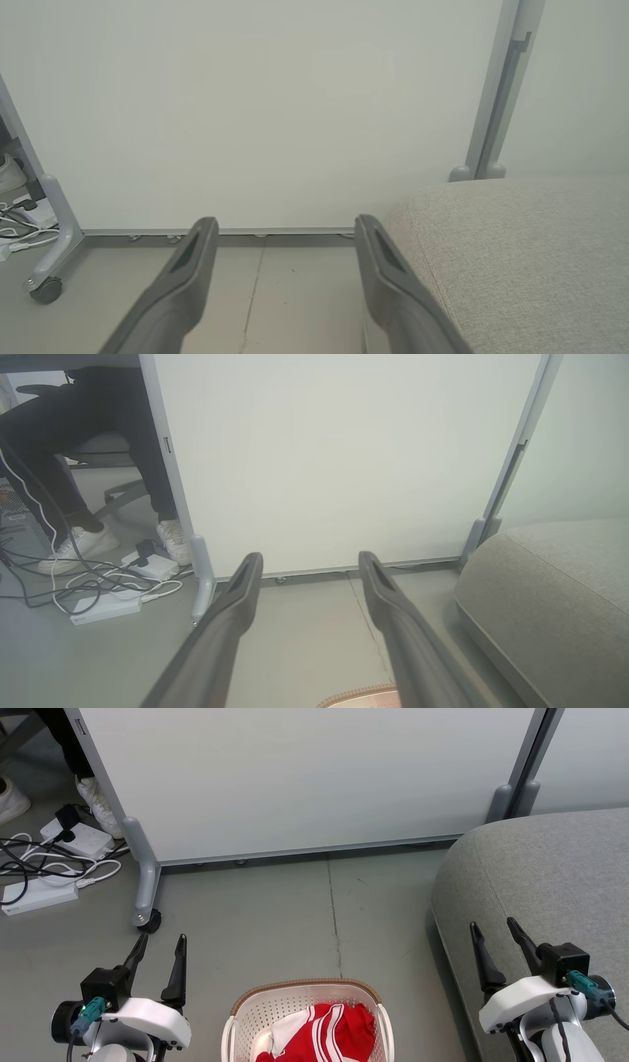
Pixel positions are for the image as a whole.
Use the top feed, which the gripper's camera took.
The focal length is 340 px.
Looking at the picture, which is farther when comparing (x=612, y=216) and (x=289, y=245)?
(x=289, y=245)

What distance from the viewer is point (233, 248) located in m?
0.89

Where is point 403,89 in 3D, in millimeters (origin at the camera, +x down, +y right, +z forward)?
(-170, 171, 690)

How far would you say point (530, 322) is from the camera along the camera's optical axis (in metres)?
0.27

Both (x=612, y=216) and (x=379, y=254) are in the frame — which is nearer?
(x=379, y=254)

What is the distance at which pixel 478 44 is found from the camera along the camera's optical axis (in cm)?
65.5

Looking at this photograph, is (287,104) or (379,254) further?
(287,104)

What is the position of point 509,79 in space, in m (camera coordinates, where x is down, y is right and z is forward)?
(-0.186, 0.371, 0.692)

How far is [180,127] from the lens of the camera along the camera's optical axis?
703 mm

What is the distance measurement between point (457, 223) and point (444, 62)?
1.265 ft

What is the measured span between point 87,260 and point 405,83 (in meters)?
0.90

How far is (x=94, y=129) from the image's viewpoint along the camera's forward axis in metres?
0.70

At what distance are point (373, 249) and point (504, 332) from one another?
24.6 cm

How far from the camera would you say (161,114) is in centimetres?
68.8

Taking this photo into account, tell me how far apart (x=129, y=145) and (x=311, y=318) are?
21.61 inches

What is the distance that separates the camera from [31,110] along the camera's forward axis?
671mm

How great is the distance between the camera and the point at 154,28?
61.0cm
